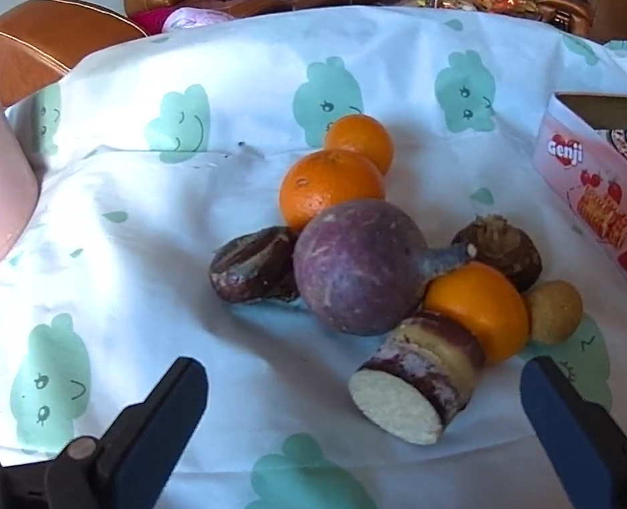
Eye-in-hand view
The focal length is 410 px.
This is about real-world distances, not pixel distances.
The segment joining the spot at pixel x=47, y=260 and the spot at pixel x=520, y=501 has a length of 23.5 cm.
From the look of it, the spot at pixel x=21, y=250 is 19.9 cm from the camera.
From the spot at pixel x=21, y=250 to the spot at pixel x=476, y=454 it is 25.2 cm.
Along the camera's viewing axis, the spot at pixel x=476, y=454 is 11.6 cm out.
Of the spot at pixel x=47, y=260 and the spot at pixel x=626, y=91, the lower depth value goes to the spot at pixel x=47, y=260.
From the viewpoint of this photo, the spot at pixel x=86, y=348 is 14.9 cm away.
